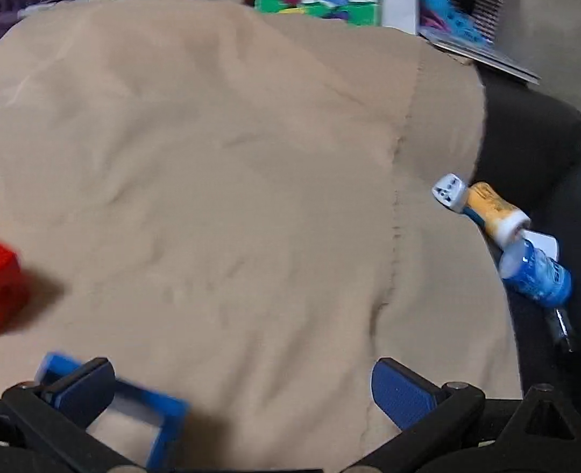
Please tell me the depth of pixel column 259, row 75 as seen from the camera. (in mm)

Depth: 522 millimetres.

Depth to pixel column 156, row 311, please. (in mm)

Maybe 214 millimetres.

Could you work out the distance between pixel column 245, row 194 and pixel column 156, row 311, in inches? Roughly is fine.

Around 5 inches.

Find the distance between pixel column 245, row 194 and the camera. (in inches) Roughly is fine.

I'd estimate 13 inches.

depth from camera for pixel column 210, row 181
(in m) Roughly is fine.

0.33 metres.

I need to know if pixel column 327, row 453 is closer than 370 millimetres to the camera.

yep

